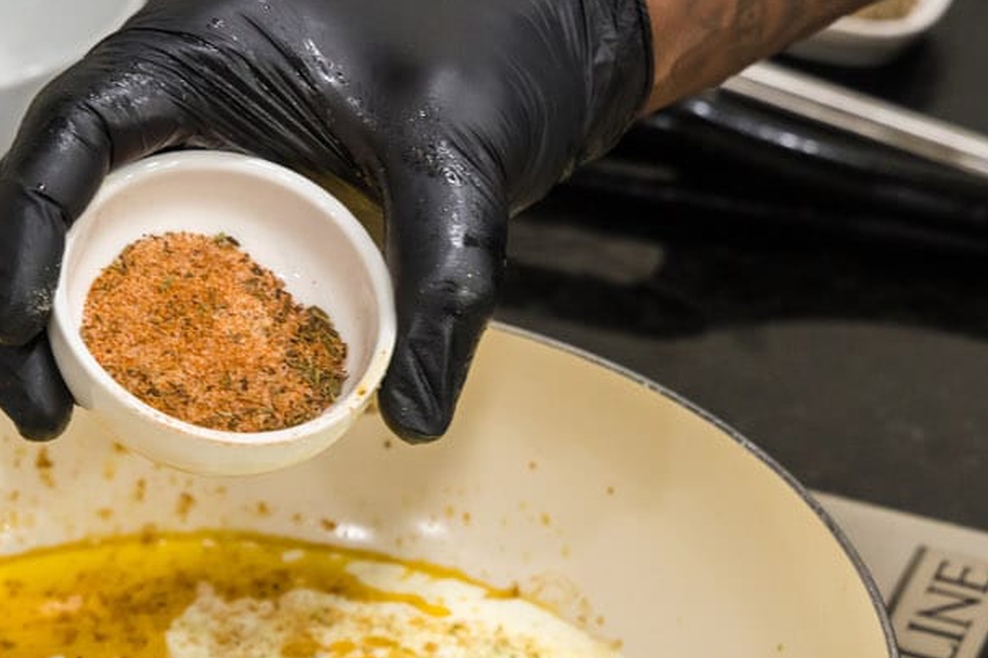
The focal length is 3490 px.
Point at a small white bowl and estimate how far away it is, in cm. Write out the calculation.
Location: (270, 239)
Endpoints: (64, 248), (392, 345)
Apparent size = sqrt((392 - 64)**2 + (345 - 248)**2) = 342 px
Real size ~ 7.6 cm
Distance from the camera = focal length * real size / apparent size = 3490 * 7.6 / 342 = 77.6 cm
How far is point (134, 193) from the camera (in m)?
0.77
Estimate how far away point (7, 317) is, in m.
0.73
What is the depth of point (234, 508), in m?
0.89
